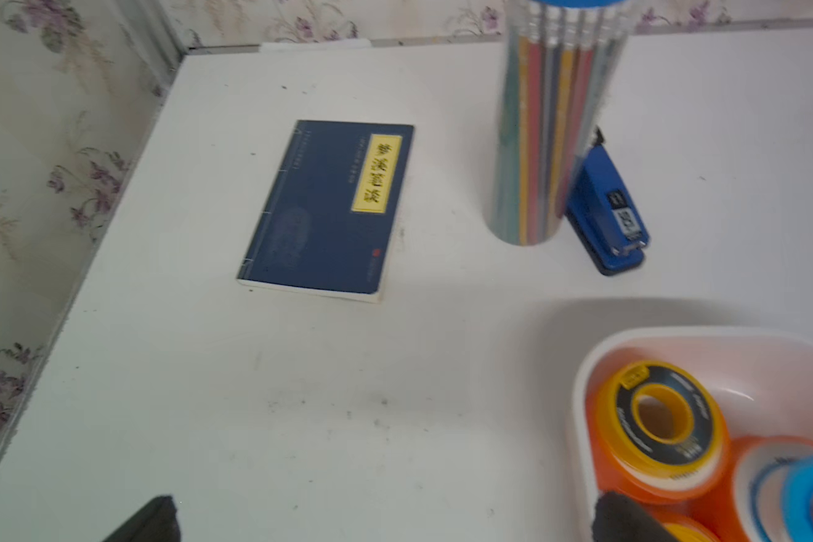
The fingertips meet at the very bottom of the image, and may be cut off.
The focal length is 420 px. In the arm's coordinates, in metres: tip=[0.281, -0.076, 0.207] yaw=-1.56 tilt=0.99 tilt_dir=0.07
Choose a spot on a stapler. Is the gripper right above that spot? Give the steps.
Stapler: at (608, 218)
Where the gripper would land: (425, 527)
Gap right in the image ~ 0.146 m
Gap up in the image ~ 0.190 m
Image right, in the arm's axes = (cos(yaw), sin(yaw)) = (cos(-1.56), sin(-1.56)) = (0.011, -1.000)
Image up, in the arm's axes = (-sin(yaw), cos(yaw)) = (1.000, 0.011)
Move = gap right * image right + gap up * image up = 0.146 * (0.011, -1.000) + 0.190 * (1.000, 0.011) = (0.192, -0.144) m
Target = tip + move = (0.281, -0.076) + (0.192, -0.144) = (0.473, -0.220) m
Length of the move = sqrt(0.192**2 + (-0.144)**2) = 0.240 m
Lined up (within 0.02 m)? 0.240 >= 0.02, so no
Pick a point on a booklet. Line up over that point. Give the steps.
Booklet: at (327, 212)
Where the gripper would land: (425, 527)
Gap right in the image ~ -0.082 m
Gap up in the image ~ 0.239 m
Image right, in the arm's axes = (cos(yaw), sin(yaw)) = (cos(-1.56), sin(-1.56)) = (0.011, -1.000)
Image up, in the arm's axes = (-sin(yaw), cos(yaw)) = (1.000, 0.011)
Move = gap right * image right + gap up * image up = -0.082 * (0.011, -1.000) + 0.239 * (1.000, 0.011) = (0.238, 0.085) m
Target = tip + move = (0.281, -0.076) + (0.238, 0.085) = (0.519, 0.009) m
Length of the move = sqrt(0.238**2 + 0.085**2) = 0.253 m
Lined up to begin with (within 0.02 m)? 0.253 >= 0.02, so no
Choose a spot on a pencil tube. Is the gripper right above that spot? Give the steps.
Pencil tube: at (550, 108)
Where the gripper would land: (425, 527)
Gap right in the image ~ 0.084 m
Gap up in the image ~ 0.200 m
Image right, in the arm's axes = (cos(yaw), sin(yaw)) = (cos(-1.56), sin(-1.56)) = (0.011, -1.000)
Image up, in the arm's axes = (-sin(yaw), cos(yaw)) = (1.000, 0.011)
Move = gap right * image right + gap up * image up = 0.084 * (0.011, -1.000) + 0.200 * (1.000, 0.011) = (0.201, -0.082) m
Target = tip + move = (0.281, -0.076) + (0.201, -0.082) = (0.482, -0.158) m
Length of the move = sqrt(0.201**2 + (-0.082)**2) = 0.217 m
Lined up (within 0.02 m)? 0.217 >= 0.02, so no
